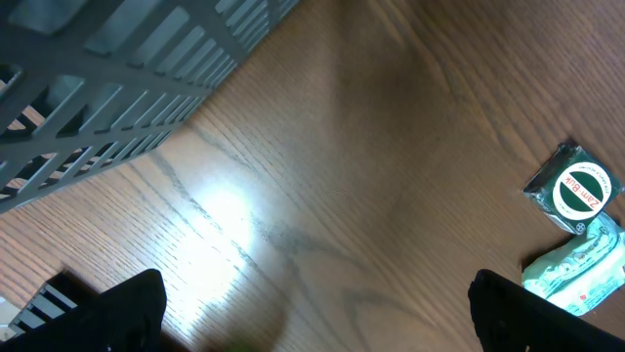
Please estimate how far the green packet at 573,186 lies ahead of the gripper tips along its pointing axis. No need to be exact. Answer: 19 cm
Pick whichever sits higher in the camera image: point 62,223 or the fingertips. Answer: point 62,223
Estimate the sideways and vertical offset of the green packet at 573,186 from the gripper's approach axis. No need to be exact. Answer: right by 25 cm; down by 7 cm
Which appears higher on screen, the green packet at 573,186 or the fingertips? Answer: the green packet at 573,186
